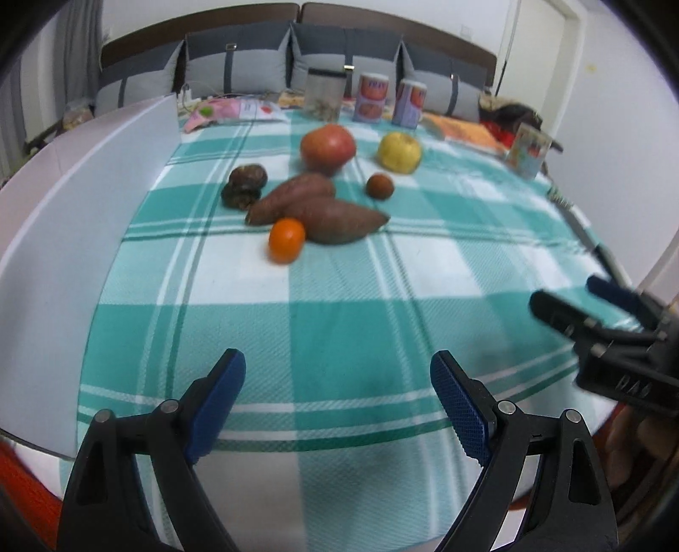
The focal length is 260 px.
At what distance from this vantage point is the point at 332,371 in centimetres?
15.2

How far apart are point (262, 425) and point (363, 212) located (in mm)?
176

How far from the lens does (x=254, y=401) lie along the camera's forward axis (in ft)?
0.438

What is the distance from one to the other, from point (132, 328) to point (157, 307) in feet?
0.088

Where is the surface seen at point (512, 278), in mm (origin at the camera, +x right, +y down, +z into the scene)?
(184, -3, 230)

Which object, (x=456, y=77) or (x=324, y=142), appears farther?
(x=456, y=77)

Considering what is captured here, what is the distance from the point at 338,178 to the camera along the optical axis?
30.6 centimetres

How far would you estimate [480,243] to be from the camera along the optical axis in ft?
0.854

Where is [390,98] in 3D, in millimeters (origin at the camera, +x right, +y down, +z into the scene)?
(289, -971, 1134)

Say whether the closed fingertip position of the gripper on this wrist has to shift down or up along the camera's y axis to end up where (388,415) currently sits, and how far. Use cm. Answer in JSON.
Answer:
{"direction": "down", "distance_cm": 4.3}

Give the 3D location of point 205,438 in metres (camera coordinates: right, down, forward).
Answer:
(-0.042, 0.051, 0.065)

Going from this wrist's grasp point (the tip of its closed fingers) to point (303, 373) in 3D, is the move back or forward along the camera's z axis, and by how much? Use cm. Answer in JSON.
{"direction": "forward", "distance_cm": 1.9}

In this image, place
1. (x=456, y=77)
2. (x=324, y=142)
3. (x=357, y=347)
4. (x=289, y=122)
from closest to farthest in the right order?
(x=357, y=347) < (x=324, y=142) < (x=289, y=122) < (x=456, y=77)

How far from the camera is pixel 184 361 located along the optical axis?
141 millimetres

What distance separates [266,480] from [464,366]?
0.481 ft

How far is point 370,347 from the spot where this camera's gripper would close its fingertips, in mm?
43

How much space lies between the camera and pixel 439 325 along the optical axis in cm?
18.3

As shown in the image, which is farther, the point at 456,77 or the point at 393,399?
the point at 456,77

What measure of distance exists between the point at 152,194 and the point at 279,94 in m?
1.046

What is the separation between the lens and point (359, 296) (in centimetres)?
19.2

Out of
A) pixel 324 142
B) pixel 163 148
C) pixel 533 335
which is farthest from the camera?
pixel 163 148

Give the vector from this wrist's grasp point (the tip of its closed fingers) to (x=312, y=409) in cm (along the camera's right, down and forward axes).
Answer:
(-1.3, 3.8, 0.5)

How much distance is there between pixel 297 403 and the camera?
0.448ft

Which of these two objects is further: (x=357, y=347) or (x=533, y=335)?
(x=533, y=335)

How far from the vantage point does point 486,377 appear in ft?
0.516

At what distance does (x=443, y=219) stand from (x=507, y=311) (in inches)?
5.11

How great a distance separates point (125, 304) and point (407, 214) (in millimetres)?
285
